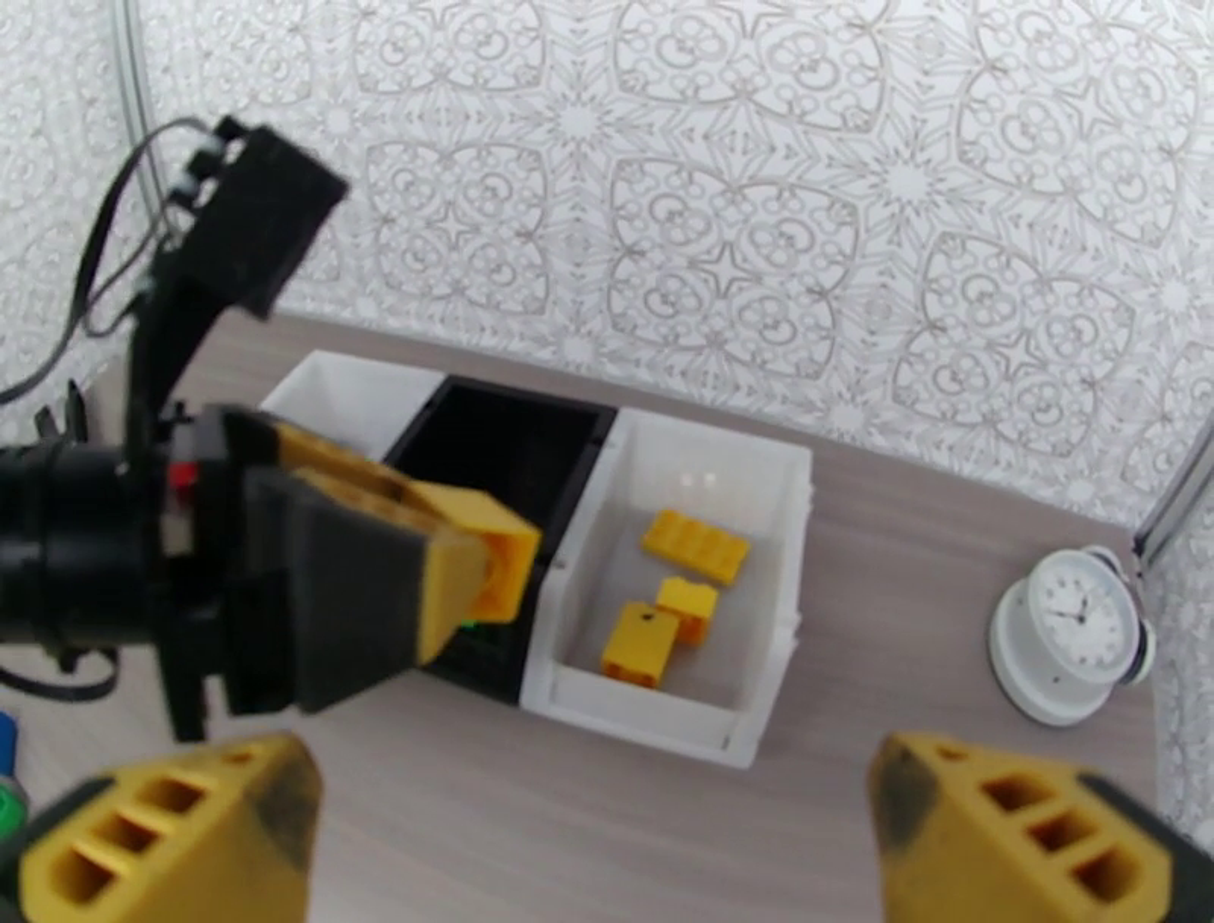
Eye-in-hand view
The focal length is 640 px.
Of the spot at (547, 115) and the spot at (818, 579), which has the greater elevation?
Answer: the spot at (547, 115)
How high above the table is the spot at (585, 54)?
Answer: roughly 27.1 cm
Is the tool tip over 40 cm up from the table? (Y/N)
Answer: N
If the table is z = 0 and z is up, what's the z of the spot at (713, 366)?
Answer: roughly 2.0 cm
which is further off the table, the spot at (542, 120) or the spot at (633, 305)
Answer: the spot at (542, 120)
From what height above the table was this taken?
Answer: roughly 32.8 cm
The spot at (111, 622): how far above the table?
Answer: roughly 21.7 cm
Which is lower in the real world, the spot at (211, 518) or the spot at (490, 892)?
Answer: the spot at (490, 892)
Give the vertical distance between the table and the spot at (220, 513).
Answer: roughly 23.0 cm
